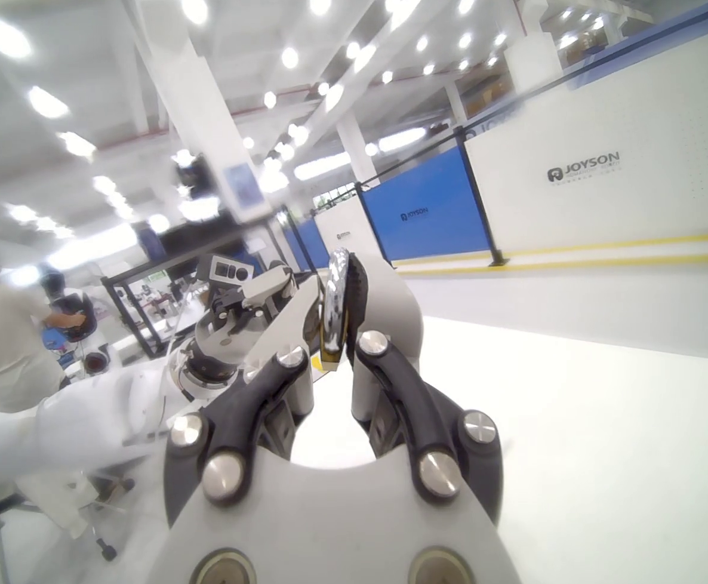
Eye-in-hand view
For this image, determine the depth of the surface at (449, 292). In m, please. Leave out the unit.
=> 2.44
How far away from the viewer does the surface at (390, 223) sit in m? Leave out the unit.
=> 3.23
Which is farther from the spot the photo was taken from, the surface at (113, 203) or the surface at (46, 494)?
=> surface at (113, 203)
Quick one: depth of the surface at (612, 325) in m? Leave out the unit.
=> 1.33
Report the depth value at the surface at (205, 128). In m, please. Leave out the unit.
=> 2.88
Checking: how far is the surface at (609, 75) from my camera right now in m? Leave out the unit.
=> 1.42
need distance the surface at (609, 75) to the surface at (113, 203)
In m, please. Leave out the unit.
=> 7.34
